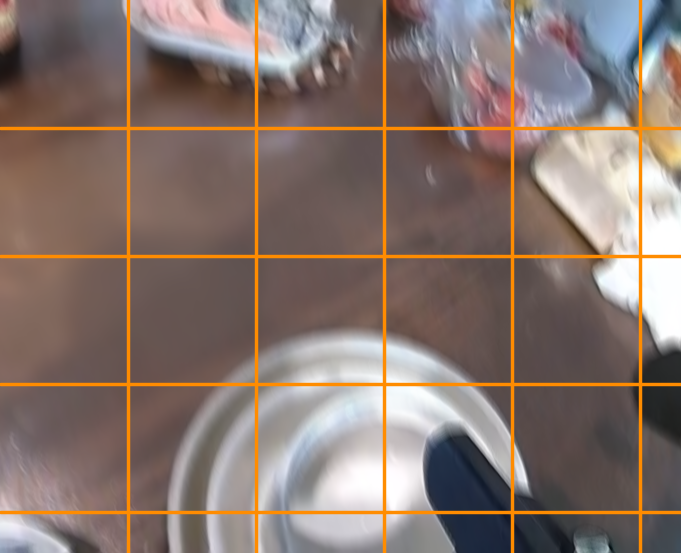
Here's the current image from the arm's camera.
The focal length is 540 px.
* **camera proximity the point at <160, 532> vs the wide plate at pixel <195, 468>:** wide plate at pixel <195, 468>
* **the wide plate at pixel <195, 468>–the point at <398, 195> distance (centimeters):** 23.7
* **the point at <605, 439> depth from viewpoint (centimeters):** 29.9
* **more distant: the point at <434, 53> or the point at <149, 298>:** point at <434, 53>
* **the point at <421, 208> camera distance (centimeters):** 35.5
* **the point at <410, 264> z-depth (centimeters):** 32.5
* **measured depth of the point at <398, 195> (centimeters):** 35.6
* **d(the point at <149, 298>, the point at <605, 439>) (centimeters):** 28.5
